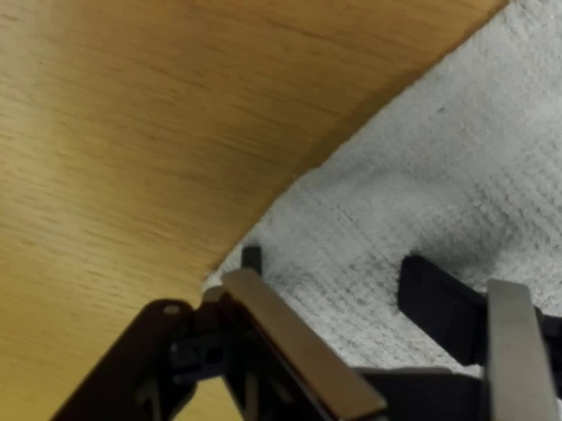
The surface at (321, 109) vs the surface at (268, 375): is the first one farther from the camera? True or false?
true
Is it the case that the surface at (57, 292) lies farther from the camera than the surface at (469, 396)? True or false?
true
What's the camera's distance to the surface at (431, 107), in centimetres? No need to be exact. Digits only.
14
